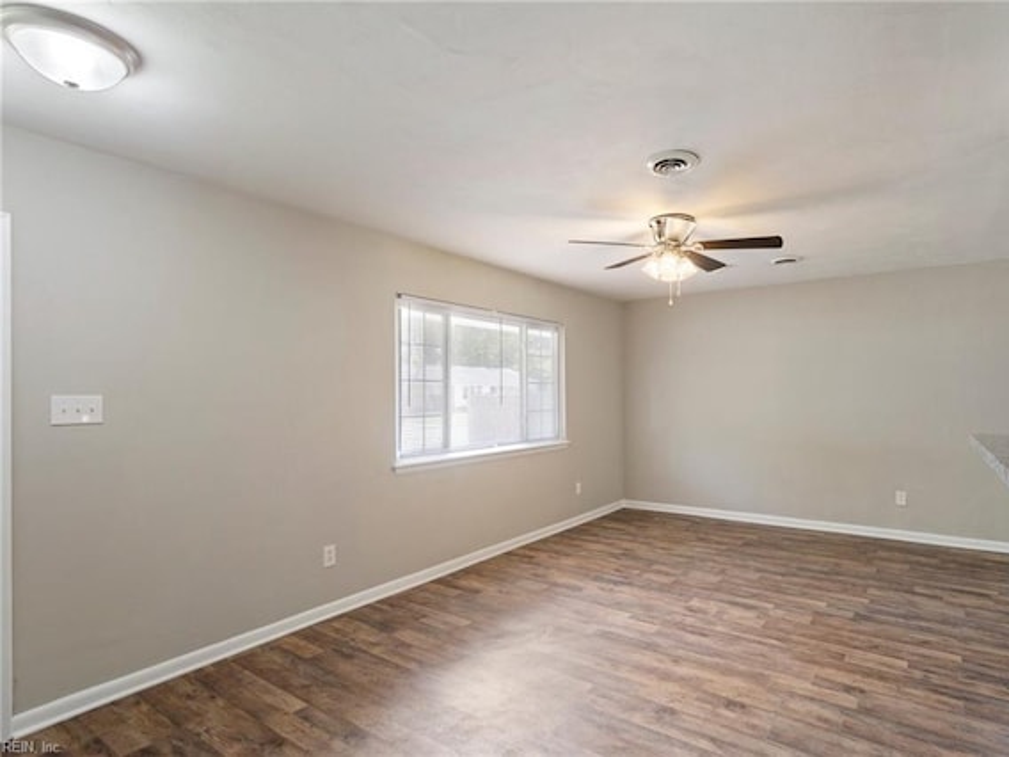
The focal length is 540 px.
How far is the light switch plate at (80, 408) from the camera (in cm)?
226.6
